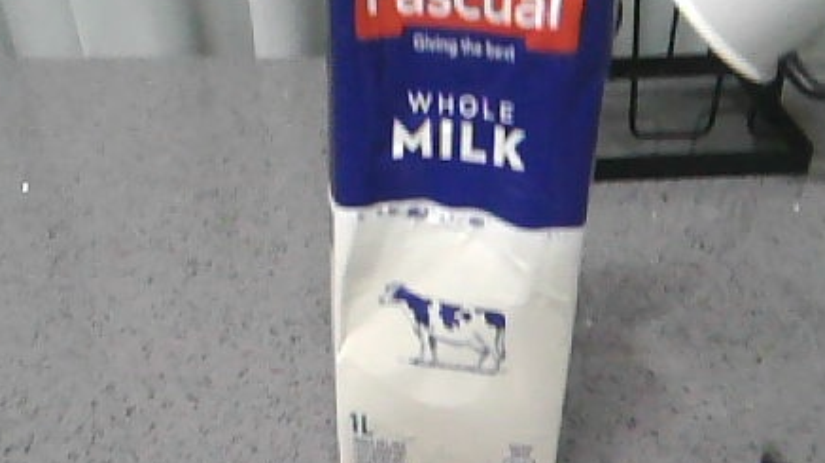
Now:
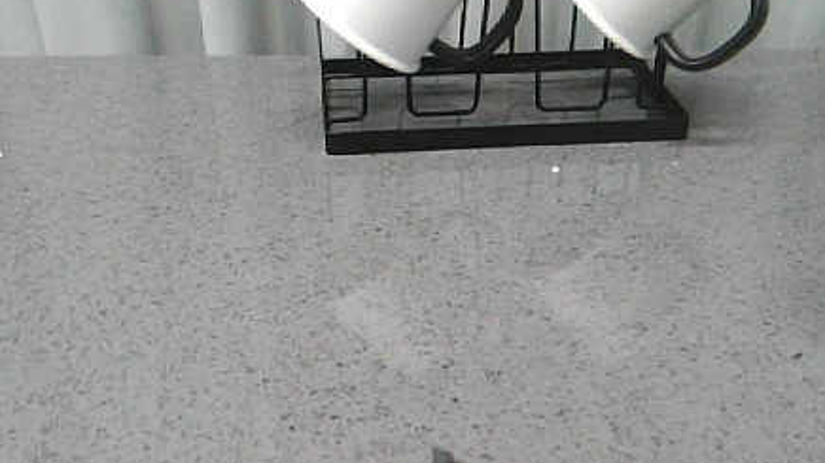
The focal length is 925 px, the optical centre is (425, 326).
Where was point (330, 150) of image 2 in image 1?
hidden
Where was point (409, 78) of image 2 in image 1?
hidden
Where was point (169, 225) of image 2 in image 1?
[210, 286]
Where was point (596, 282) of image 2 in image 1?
[712, 378]
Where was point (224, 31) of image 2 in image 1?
[276, 30]
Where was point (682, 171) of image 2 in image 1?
[805, 218]
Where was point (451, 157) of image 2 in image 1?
hidden
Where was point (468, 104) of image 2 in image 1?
hidden
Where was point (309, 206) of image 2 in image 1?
hidden
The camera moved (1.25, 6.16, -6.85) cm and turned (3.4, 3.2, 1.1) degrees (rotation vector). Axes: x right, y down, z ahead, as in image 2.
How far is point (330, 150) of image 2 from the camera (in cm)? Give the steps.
Same point in image 1: hidden, so can't triangulate
Estimated depth ≈ 56.3 cm
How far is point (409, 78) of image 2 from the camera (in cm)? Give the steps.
Same point in image 1: hidden, so can't triangulate
Estimated depth ≈ 64.6 cm
